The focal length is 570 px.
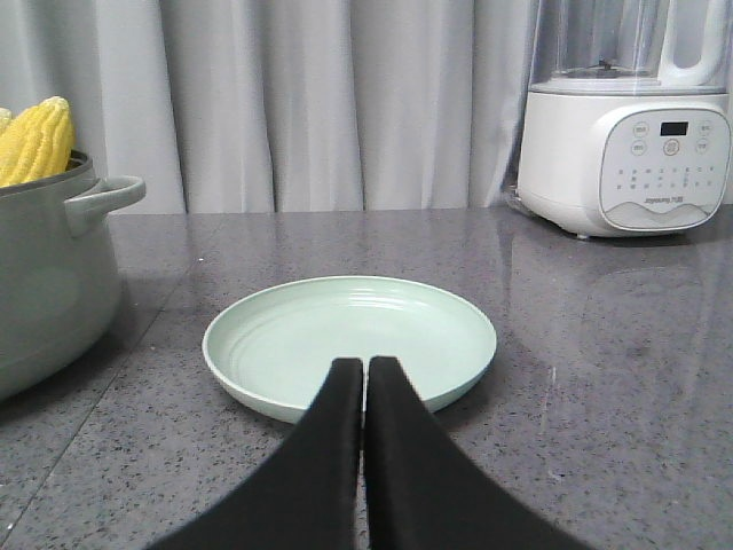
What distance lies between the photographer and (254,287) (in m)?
0.547

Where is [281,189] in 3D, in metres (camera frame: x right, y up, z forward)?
(-0.123, 0.099, 0.822)

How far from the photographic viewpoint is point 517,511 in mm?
67

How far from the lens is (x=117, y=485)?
292 mm

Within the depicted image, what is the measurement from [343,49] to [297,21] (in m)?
0.072

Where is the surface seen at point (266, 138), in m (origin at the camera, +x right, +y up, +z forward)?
(-0.138, 0.165, 0.784)

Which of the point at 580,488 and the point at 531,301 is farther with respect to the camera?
the point at 531,301

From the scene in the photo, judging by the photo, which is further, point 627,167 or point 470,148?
point 470,148

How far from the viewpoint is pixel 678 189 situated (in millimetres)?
626

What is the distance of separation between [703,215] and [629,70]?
186 mm

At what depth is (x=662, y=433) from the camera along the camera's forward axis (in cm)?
32.9

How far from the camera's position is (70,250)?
36.3 cm

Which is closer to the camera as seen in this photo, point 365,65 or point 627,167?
point 627,167

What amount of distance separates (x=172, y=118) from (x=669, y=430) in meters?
0.676

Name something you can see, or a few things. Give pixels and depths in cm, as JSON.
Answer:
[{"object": "white appliance", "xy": [625, 148], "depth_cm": 60.5}]

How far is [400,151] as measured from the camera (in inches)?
32.09

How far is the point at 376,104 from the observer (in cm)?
79.4

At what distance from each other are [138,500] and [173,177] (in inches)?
22.85
